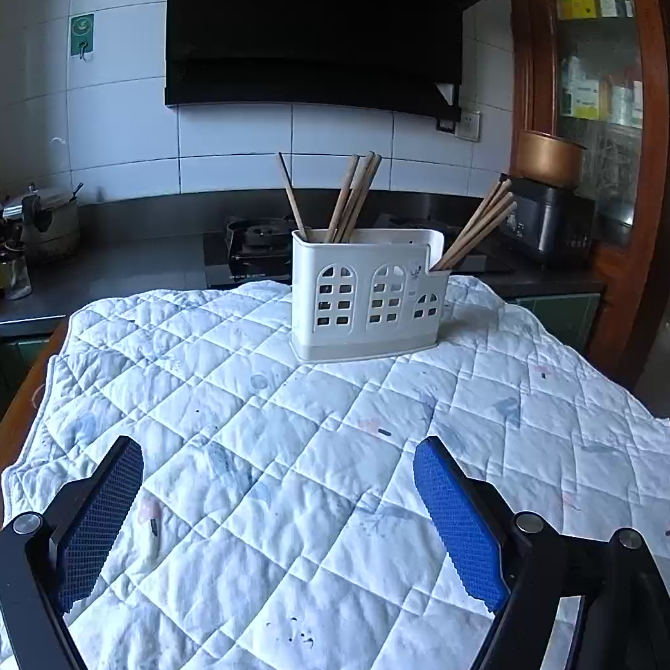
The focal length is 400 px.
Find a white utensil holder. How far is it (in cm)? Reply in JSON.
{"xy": [364, 298], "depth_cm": 43.2}
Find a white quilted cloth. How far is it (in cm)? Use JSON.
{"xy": [297, 608], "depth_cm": 20.4}
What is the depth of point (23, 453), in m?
0.309
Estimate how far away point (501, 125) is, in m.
1.137
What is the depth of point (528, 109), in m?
1.045
